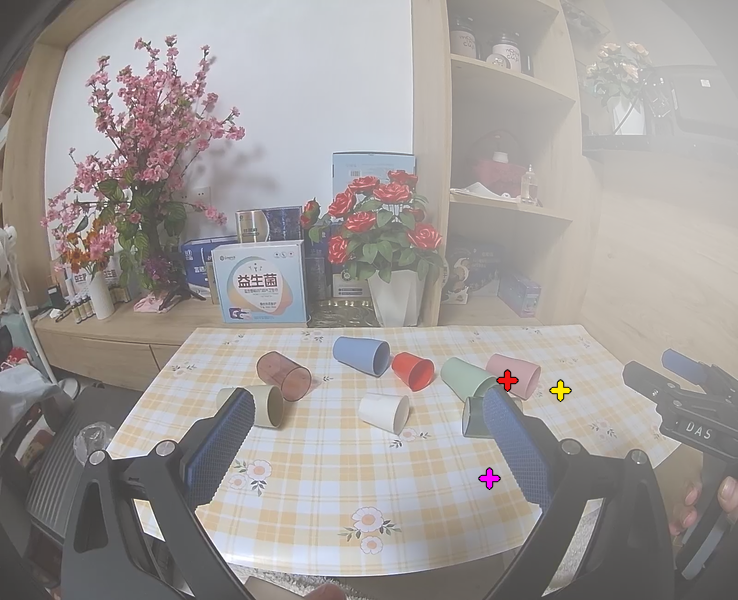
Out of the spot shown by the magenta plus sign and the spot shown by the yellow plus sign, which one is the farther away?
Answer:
spot shown by the yellow plus sign
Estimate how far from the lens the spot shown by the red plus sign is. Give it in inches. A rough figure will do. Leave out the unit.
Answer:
19
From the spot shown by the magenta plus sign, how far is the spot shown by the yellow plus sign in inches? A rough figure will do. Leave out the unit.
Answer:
12
